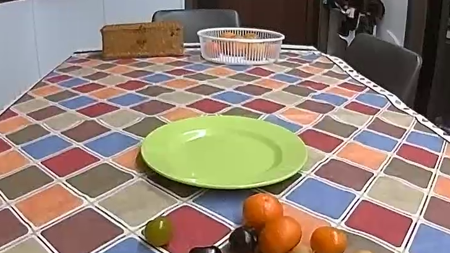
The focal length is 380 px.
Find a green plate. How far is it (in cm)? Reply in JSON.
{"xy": [200, 151], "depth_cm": 52.4}
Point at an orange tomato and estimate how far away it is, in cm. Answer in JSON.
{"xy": [280, 235], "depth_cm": 31.8}
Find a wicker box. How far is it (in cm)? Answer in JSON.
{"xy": [135, 40], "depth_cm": 110.7}
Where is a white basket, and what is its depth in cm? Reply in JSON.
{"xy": [221, 46], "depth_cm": 102.4}
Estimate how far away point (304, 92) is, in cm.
80.2
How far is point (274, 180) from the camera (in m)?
0.42
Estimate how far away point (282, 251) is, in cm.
31.7
